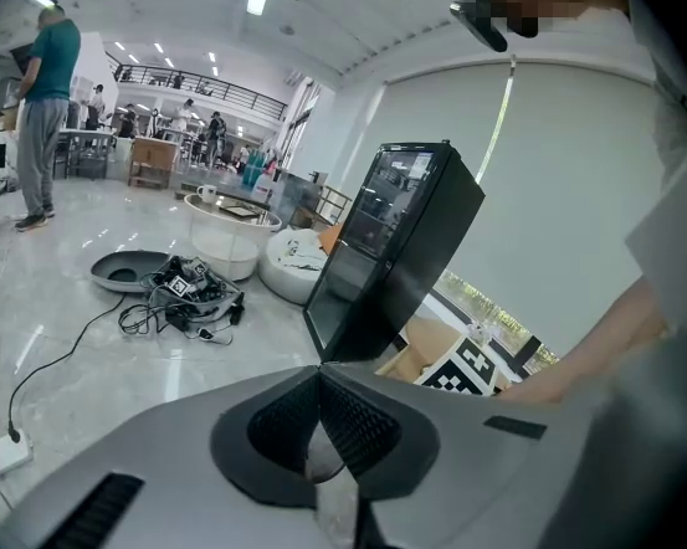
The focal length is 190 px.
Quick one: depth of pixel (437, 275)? 86.7 centimetres
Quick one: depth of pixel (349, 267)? 84.6 centimetres
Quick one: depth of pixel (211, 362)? 58.6 centimetres
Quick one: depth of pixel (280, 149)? 580.1 centimetres
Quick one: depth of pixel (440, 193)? 60.9 centimetres
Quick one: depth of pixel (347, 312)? 80.2 centimetres
